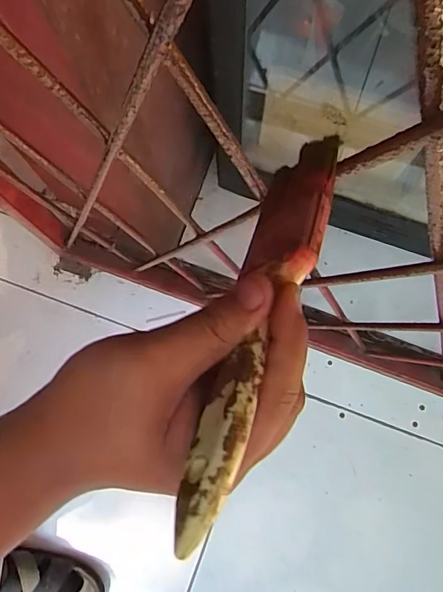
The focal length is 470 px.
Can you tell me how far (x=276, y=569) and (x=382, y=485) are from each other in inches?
8.34

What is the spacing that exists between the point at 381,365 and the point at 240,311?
0.582 meters

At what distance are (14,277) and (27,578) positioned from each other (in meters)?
0.484

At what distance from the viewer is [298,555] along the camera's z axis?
29.00 inches

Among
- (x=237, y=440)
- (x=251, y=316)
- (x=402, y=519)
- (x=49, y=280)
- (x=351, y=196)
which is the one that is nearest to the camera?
(x=237, y=440)

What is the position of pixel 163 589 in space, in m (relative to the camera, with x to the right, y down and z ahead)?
(-0.091, 0.458, 0.738)

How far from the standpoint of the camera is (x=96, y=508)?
0.799m

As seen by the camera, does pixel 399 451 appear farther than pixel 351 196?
Yes

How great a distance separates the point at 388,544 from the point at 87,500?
48.0cm

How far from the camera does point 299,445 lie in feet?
2.541

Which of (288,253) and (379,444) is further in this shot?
(379,444)

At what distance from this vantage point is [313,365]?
2.591ft

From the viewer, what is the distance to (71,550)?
2.437 feet

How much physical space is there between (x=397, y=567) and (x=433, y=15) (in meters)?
0.775

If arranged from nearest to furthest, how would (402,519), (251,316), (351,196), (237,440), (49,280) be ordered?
(237,440) < (251,316) < (351,196) < (402,519) < (49,280)

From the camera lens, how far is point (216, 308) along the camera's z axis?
186mm

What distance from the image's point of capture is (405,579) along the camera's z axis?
2.300ft

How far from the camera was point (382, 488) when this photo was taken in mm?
742

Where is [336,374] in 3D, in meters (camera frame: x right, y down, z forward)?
(0.193, 0.131, 0.789)

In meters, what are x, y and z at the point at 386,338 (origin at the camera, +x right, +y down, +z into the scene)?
(0.268, 0.068, 0.765)

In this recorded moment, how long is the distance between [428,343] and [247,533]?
41.6 centimetres

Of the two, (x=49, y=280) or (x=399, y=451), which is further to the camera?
(x=49, y=280)

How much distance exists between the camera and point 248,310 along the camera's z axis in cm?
18.5
